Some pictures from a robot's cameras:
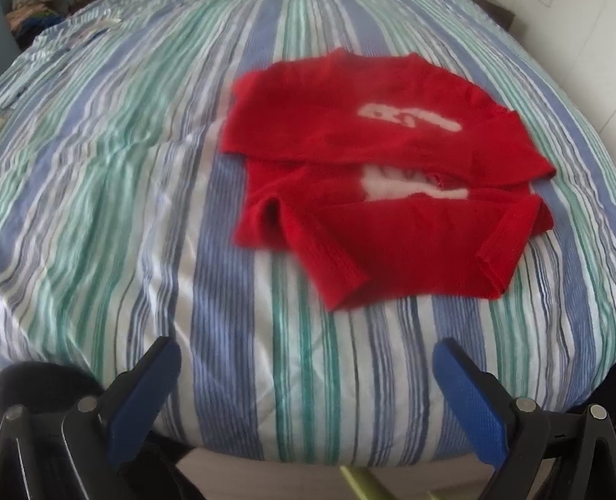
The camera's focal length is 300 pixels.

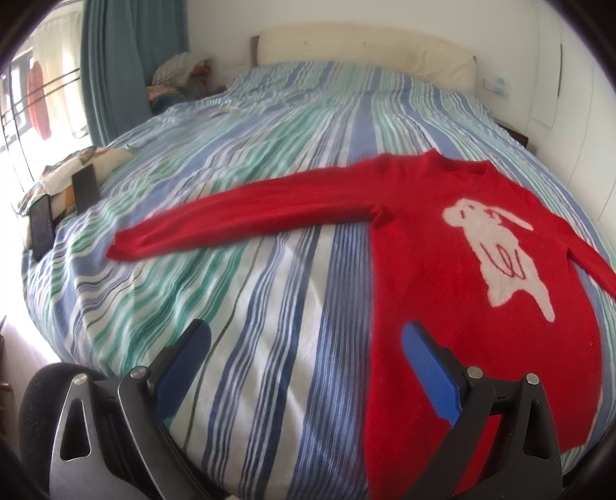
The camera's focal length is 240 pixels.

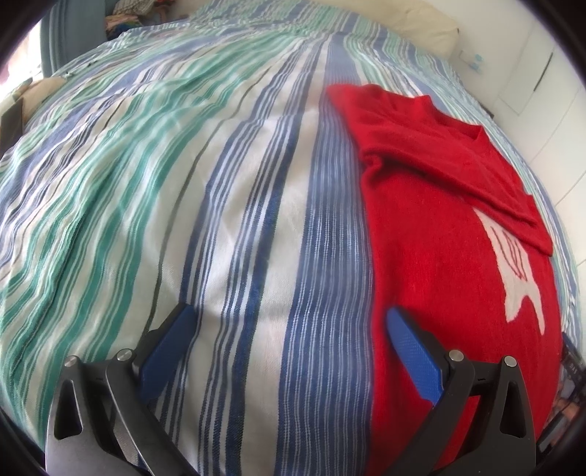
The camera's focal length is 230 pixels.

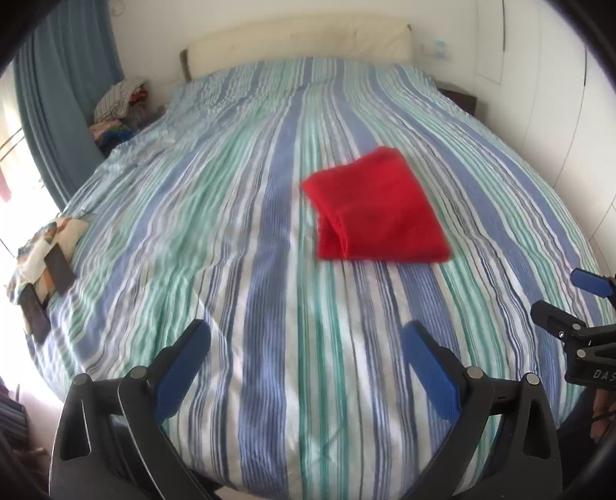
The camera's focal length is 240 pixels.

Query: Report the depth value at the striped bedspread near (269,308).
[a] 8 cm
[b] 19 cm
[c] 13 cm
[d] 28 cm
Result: d
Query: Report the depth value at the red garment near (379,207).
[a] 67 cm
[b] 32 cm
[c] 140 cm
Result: b
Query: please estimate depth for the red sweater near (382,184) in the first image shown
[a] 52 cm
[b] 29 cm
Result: b
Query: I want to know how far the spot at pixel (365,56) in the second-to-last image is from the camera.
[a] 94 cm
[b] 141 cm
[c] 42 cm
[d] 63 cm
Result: c
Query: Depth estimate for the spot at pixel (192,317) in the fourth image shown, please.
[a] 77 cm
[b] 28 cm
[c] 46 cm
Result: b
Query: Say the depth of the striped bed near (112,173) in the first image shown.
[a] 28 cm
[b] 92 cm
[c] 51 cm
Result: a
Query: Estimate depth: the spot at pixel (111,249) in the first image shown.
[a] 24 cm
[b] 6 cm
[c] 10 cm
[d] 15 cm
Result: a
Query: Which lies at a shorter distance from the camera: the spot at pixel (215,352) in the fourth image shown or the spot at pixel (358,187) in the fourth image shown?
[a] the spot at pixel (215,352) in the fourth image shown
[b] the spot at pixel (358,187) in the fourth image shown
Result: a
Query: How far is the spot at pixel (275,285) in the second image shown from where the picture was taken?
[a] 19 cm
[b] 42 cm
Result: a
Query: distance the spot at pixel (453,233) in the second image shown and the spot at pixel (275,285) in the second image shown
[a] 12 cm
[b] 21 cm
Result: b
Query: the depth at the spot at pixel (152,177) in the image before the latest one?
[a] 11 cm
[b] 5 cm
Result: a
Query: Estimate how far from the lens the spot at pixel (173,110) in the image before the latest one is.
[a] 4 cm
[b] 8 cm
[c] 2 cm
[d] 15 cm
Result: d
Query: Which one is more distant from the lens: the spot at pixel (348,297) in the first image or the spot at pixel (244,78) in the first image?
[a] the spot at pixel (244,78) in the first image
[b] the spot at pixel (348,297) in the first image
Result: a
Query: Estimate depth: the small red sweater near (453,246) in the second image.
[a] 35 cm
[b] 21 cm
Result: b
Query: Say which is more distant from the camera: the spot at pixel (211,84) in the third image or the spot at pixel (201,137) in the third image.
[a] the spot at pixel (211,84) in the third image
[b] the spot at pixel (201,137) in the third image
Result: a
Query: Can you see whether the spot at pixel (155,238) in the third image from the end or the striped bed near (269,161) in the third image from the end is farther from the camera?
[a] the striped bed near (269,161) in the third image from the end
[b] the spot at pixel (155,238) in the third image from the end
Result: a
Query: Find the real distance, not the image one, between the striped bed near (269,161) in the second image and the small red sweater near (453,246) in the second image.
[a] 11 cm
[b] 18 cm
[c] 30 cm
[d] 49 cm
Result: c
